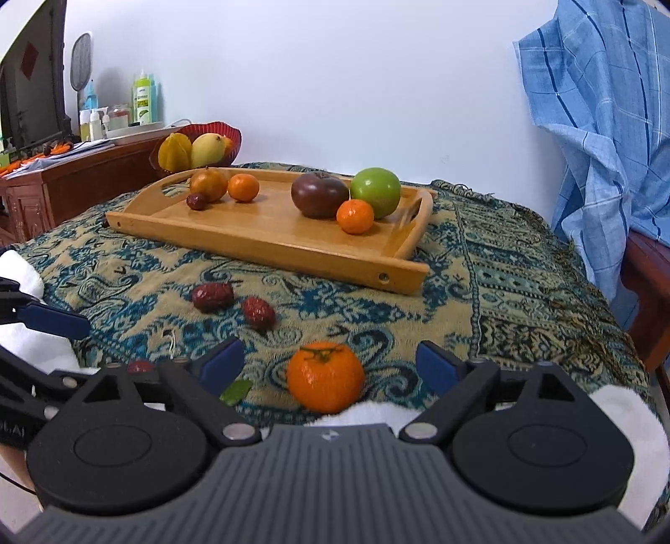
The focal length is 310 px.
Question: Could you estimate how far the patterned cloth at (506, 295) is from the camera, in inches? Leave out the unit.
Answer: 9.6

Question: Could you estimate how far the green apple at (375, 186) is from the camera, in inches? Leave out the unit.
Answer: 12.7

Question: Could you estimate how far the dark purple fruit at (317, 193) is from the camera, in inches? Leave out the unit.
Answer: 12.9

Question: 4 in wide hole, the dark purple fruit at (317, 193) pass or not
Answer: yep

